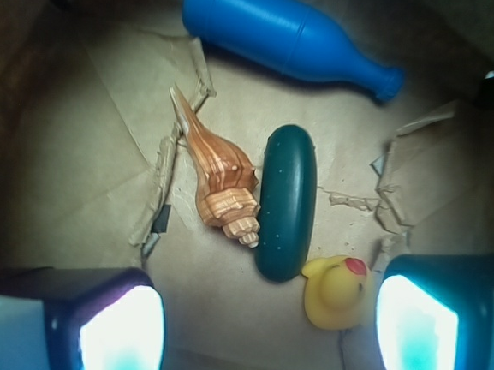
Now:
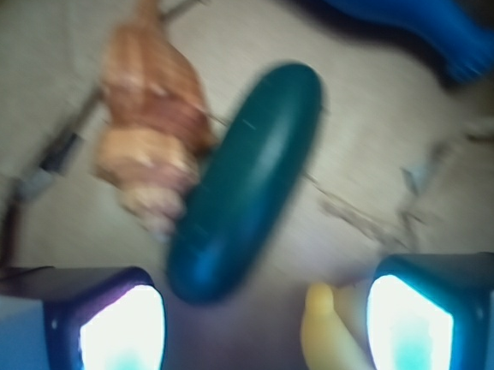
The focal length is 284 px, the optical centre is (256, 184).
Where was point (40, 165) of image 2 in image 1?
[151, 230]
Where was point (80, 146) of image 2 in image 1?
[168, 209]
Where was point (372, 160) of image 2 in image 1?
[349, 164]
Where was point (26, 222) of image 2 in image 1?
[150, 270]
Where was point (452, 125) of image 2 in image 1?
[389, 128]
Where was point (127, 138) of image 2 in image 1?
[222, 197]
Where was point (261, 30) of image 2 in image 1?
[258, 104]
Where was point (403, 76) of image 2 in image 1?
[351, 108]
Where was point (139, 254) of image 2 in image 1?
[230, 265]
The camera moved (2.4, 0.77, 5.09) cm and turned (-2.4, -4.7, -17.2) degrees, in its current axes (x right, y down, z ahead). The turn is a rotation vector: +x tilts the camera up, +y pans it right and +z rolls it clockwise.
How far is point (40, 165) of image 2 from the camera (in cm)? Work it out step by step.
Match in image 1: (151, 230)
Lens distortion: too large to triangulate
Depth ≈ 8.3 cm
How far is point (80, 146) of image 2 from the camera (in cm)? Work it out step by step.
Match in image 1: (168, 209)
Lens distortion: too large to triangulate
Depth ≈ 8.4 cm
